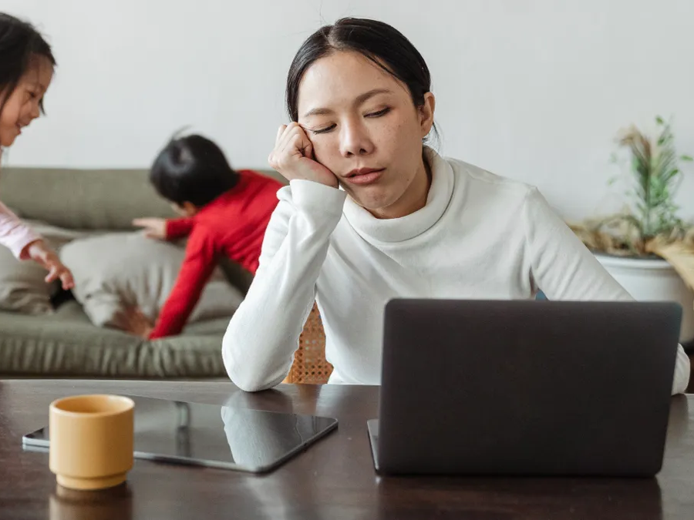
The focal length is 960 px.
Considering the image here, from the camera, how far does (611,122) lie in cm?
331

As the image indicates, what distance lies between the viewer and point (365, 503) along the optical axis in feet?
2.85

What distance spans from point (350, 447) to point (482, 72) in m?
2.49

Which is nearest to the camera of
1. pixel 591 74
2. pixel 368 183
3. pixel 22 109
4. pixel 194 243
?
pixel 368 183

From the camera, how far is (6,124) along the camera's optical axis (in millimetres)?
2032

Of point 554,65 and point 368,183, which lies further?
point 554,65

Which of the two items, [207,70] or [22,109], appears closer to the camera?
[22,109]

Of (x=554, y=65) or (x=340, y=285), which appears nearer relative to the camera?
(x=340, y=285)

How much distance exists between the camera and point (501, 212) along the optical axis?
1417 mm

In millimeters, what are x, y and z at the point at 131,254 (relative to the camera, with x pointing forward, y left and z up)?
(3007, 674, 17)

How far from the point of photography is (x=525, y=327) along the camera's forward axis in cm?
88

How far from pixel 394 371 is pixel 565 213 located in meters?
2.60

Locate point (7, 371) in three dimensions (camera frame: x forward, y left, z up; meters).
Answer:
(2.74, 0.97, -0.32)

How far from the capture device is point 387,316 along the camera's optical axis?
2.88 feet

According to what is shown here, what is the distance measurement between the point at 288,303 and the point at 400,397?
427mm

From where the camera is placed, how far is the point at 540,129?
334 cm

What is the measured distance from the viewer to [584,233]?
304 cm

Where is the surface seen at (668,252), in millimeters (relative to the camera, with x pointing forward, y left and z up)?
(2839, -943, 23)

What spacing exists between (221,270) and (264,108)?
65 cm

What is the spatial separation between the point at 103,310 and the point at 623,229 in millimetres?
1621

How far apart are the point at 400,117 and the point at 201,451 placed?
0.59m

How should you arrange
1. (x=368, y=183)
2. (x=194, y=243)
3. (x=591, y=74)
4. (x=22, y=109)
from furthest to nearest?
1. (x=591, y=74)
2. (x=194, y=243)
3. (x=22, y=109)
4. (x=368, y=183)

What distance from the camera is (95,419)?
0.88m
